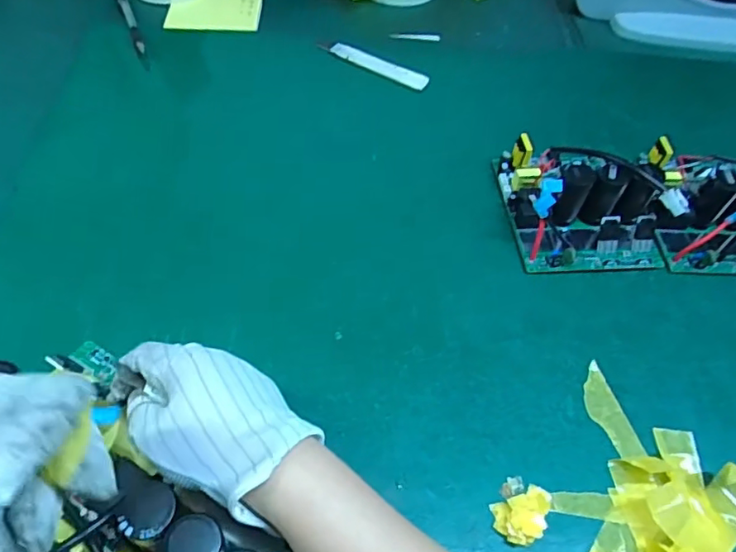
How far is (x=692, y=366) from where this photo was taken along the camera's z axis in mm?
419

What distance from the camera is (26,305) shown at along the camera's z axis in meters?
0.410

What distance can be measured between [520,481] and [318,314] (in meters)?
0.187

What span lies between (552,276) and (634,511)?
186mm

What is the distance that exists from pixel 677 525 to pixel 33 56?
73.0 cm

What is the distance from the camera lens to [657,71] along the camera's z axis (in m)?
0.689

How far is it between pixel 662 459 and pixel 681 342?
0.105 meters

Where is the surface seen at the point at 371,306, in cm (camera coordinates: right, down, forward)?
(0.3, 2.5, 43.6)

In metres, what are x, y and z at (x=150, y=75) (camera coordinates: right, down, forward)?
(-0.237, -0.218, 0.599)

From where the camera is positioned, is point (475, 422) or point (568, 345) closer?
point (475, 422)

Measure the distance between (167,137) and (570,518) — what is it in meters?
0.489

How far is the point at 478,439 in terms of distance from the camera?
0.377 metres

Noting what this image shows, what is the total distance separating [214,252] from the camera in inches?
18.37

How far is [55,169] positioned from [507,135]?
1.429ft

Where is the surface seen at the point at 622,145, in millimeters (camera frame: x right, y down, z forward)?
(266, -137, 578)

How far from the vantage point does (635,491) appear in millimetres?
358

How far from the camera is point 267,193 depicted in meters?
0.530

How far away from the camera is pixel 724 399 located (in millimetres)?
406

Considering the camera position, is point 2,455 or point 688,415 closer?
point 2,455

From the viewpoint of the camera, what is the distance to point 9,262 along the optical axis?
1.415ft

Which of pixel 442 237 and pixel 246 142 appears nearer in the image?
pixel 442 237

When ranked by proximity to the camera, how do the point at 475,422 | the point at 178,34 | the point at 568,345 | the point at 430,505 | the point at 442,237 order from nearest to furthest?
1. the point at 430,505
2. the point at 475,422
3. the point at 568,345
4. the point at 442,237
5. the point at 178,34

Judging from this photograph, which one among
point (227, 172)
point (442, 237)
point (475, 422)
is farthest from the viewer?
point (227, 172)
